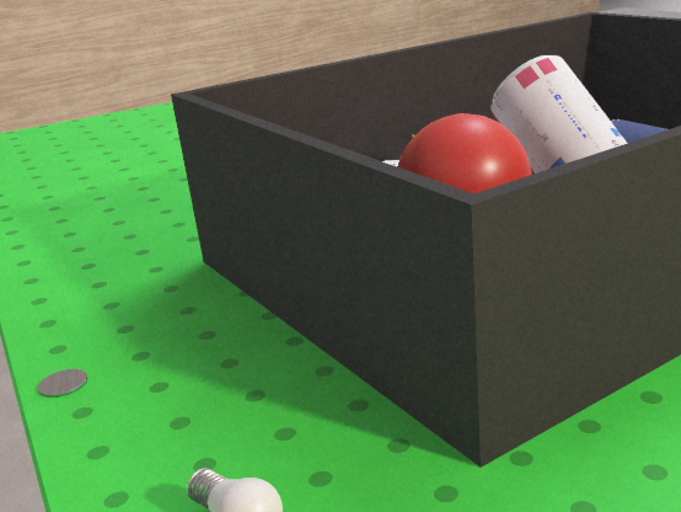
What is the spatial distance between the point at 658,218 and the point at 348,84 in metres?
0.293

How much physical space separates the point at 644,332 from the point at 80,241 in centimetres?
44.1

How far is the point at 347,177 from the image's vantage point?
0.358 meters

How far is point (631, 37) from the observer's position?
666 mm

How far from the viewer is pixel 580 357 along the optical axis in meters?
0.349

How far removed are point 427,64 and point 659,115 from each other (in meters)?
0.214

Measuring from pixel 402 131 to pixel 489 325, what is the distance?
33.7 cm

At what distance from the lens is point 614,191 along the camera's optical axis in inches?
12.88

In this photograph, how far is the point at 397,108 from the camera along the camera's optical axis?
0.613 metres

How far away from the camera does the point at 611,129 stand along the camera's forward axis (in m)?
0.446

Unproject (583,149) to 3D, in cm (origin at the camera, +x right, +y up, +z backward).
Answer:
(13.7, 6.0, -43.8)

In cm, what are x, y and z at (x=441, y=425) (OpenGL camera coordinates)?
(4.6, -7.6, -35.1)

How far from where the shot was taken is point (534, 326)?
0.325 meters

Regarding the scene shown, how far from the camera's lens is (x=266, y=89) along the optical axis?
55.0 centimetres

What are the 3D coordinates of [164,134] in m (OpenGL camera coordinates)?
(-0.203, 0.140, -0.932)

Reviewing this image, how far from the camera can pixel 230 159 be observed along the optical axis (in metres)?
0.471
